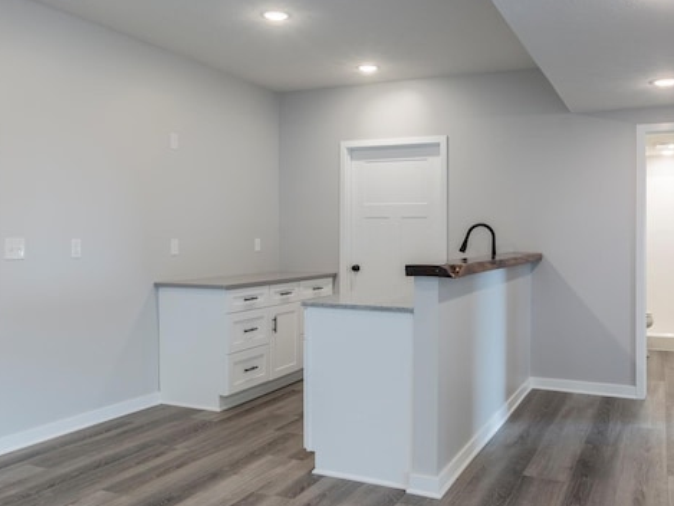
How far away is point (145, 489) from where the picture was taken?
9.76 ft

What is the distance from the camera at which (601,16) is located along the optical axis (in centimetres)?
257

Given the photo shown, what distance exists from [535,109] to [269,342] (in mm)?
2705

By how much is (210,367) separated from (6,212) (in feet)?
5.18

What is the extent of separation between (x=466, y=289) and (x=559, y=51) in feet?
4.23

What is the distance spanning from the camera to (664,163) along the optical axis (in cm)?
673

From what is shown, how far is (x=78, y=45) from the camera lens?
12.9ft

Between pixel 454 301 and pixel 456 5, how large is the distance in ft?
5.71

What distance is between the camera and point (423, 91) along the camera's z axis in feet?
17.0

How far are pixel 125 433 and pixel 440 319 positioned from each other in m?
2.15

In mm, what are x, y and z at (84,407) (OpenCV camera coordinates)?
(-1548, 949, 3979)

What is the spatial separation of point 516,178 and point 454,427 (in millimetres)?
2470

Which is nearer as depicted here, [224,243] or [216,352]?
[216,352]

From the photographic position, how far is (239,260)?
5334 millimetres

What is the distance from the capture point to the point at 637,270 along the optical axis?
4436 mm

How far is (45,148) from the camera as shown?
375 cm

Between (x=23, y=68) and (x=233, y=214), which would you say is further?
(x=233, y=214)

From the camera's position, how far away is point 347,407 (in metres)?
3.04

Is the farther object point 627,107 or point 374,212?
point 374,212

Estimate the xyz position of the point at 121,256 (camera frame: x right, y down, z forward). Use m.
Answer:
(-1.41, 0.02, 4.24)

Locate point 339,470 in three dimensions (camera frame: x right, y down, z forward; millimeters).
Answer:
(17, 1059, 3065)

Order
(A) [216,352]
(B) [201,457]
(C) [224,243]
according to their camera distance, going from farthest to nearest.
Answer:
(C) [224,243] → (A) [216,352] → (B) [201,457]

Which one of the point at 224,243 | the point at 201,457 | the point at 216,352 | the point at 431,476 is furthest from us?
the point at 224,243
